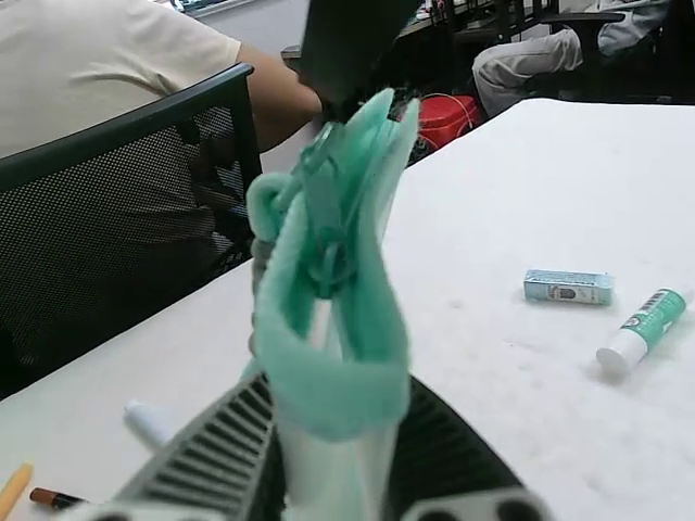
Which has the lower depth value, the green zip pouch or the small blue-green box?
The green zip pouch.

Edge to edge, how wide is the small blue-green box?
2.1 cm.

